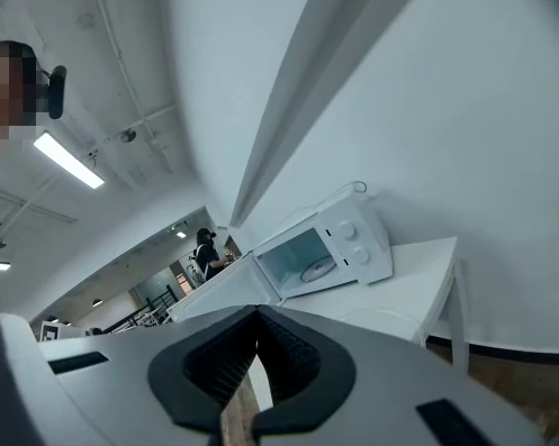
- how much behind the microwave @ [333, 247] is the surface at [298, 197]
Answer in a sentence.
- I'd say 632 mm.
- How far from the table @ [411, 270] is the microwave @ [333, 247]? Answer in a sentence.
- My estimate is 223 mm.
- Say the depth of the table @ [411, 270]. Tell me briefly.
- Close to 392 mm.
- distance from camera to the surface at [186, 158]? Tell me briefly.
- 3071 mm, roughly.
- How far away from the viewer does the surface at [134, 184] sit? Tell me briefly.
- Around 2753 mm.
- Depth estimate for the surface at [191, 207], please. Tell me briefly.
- Around 3240 mm.
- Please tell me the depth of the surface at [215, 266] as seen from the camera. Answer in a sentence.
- I'd estimate 1990 mm.
